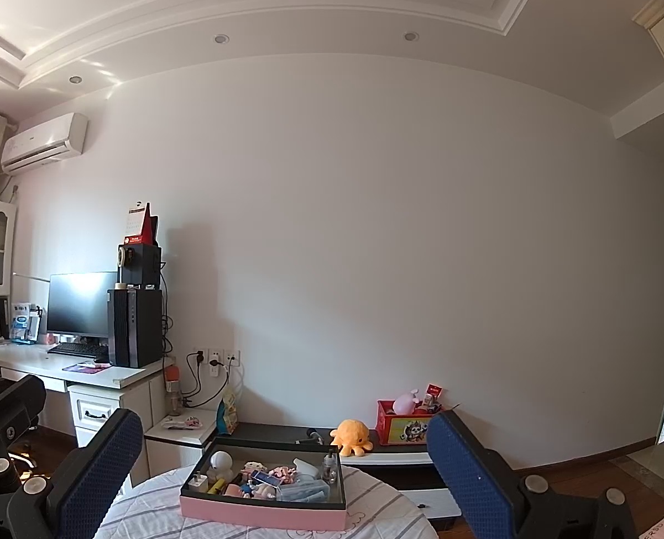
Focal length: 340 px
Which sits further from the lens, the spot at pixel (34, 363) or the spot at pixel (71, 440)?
The spot at pixel (71, 440)

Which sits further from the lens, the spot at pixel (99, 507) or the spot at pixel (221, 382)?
The spot at pixel (221, 382)

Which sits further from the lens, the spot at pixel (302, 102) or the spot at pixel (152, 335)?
The spot at pixel (302, 102)

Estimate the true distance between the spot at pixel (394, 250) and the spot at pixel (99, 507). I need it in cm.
175 centimeters

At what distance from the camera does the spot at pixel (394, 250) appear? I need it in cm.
176 centimeters

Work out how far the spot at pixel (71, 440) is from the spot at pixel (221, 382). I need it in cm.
129 centimeters

